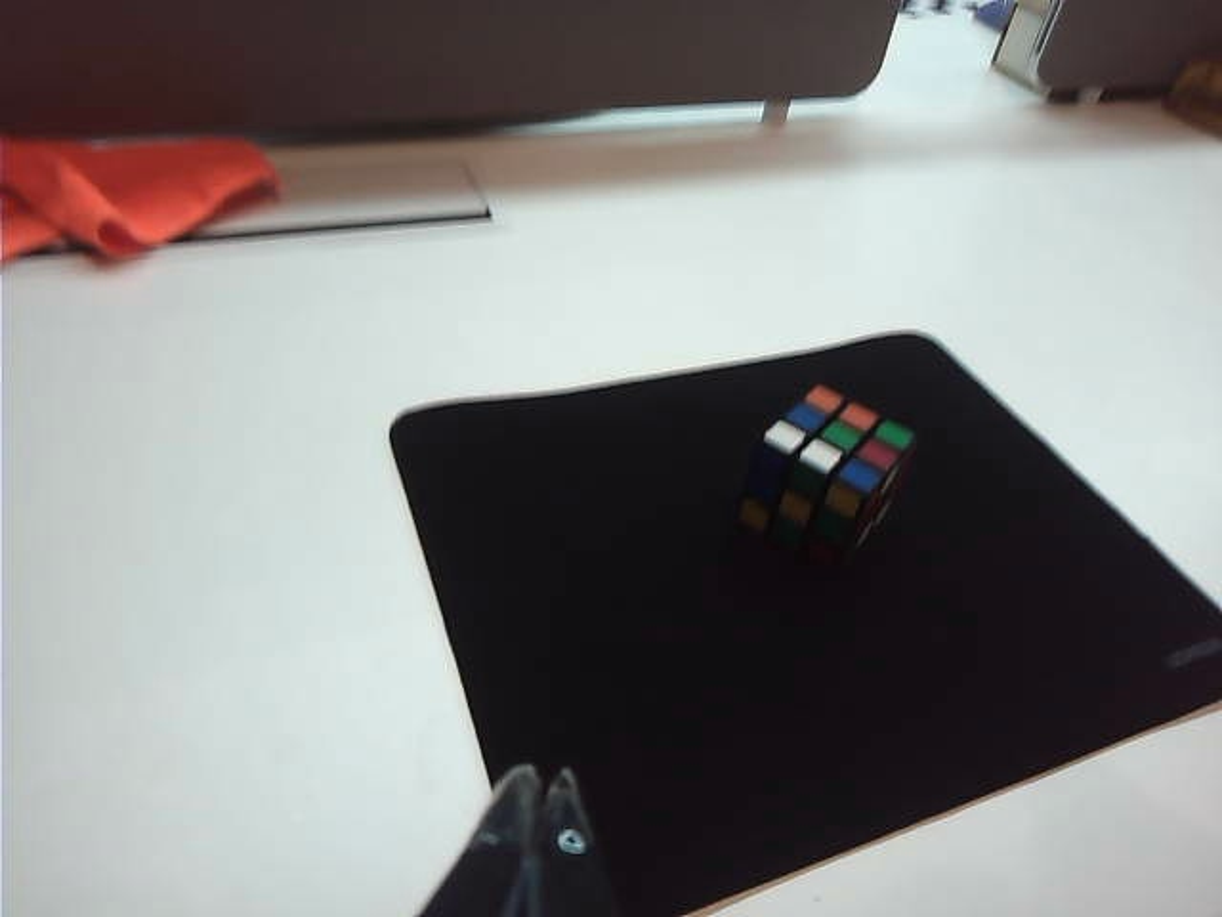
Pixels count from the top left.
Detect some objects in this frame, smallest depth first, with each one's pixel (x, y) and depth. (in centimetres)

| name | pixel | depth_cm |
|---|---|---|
| black mouse pad | [732, 713] | 36.1 |
| rubik's cube | [825, 474] | 39.3 |
| red cloth | [130, 197] | 58.5 |

